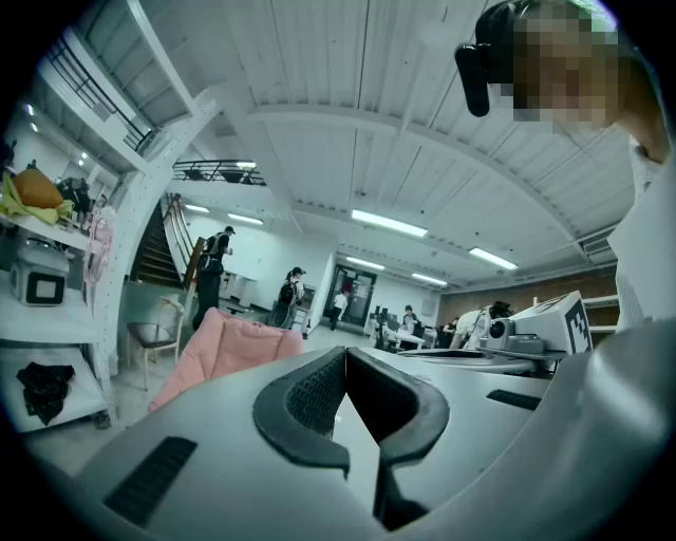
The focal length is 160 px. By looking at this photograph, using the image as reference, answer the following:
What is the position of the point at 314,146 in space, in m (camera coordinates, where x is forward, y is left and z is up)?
(1.674, 0.351, 1.509)

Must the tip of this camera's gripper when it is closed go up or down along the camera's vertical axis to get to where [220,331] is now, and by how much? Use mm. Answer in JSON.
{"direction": "down", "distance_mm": 317}

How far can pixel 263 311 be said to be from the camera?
145.37 inches

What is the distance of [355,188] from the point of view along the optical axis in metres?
2.281

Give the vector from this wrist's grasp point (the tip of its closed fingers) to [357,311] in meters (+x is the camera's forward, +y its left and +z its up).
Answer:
(4.154, -0.405, -1.143)

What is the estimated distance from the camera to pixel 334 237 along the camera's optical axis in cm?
414.2

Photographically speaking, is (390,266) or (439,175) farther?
(390,266)

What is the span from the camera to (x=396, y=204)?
2360 millimetres

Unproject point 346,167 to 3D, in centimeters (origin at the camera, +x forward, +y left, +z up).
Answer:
(191.3, -5.9, 134.0)

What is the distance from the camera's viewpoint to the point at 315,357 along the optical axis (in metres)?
0.090

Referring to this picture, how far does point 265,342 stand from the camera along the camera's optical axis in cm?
86.2

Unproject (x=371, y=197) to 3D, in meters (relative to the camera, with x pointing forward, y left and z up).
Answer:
(2.370, -0.454, 1.121)

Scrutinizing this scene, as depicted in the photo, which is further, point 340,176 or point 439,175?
point 340,176

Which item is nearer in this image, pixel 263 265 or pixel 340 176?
pixel 340 176

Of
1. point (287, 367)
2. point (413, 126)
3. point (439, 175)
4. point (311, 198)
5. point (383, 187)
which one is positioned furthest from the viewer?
point (311, 198)

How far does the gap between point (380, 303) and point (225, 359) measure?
3.997 metres

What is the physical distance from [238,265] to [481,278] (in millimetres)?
6633

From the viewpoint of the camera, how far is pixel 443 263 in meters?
3.760

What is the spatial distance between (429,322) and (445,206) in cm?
348.3

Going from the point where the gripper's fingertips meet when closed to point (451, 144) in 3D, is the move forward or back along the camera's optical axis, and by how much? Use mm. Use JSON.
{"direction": "forward", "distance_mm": 913}

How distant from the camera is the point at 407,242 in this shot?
3378 millimetres

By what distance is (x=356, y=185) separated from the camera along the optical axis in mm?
2214

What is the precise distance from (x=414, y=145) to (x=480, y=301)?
414.9 cm

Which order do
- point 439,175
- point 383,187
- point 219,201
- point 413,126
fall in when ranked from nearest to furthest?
point 413,126 < point 439,175 < point 383,187 < point 219,201

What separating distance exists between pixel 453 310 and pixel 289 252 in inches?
189.95

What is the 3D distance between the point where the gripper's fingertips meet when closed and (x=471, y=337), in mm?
1407

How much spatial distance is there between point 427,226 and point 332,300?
2.982 metres
